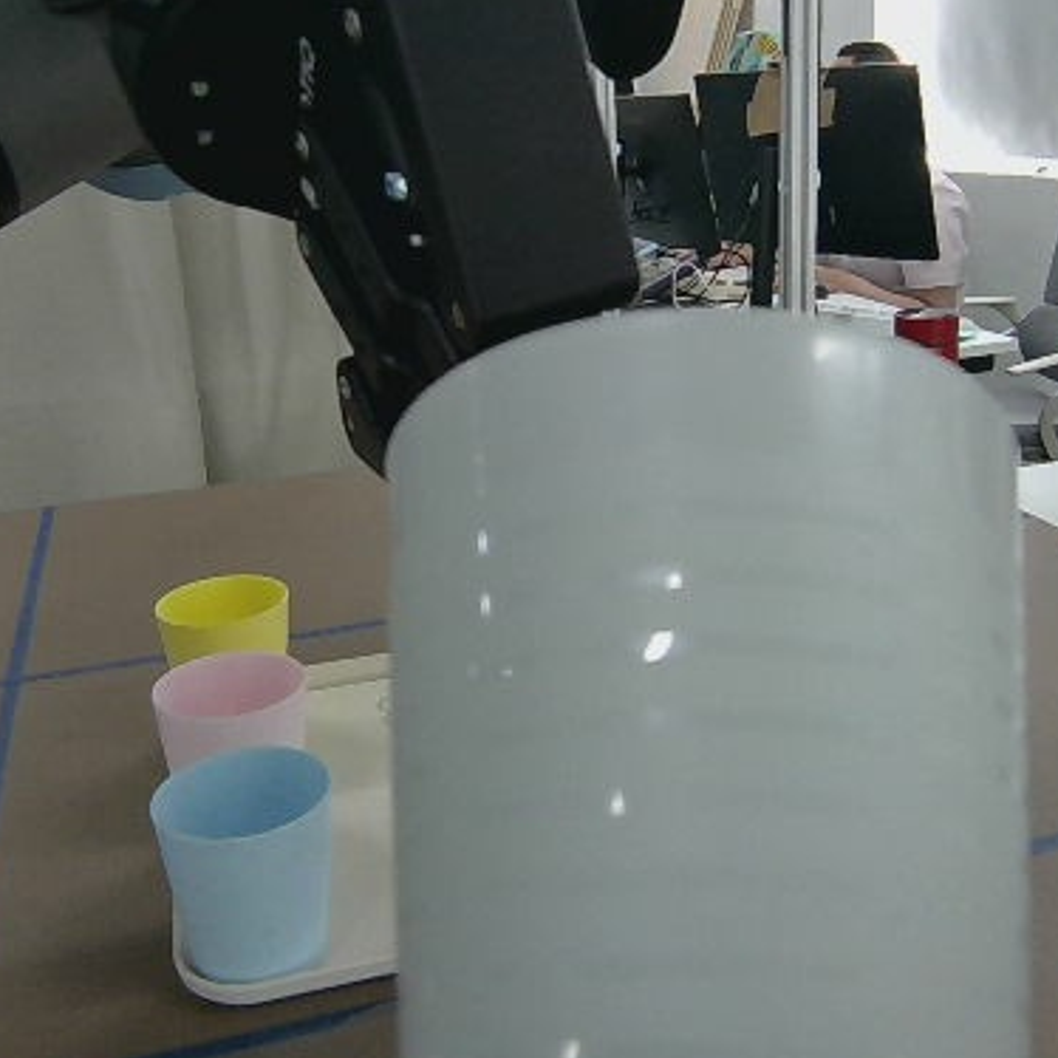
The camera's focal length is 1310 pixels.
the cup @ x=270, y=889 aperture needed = 6.7 cm.
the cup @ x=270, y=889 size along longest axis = 9.6 cm.
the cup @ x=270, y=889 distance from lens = 54.7 cm.
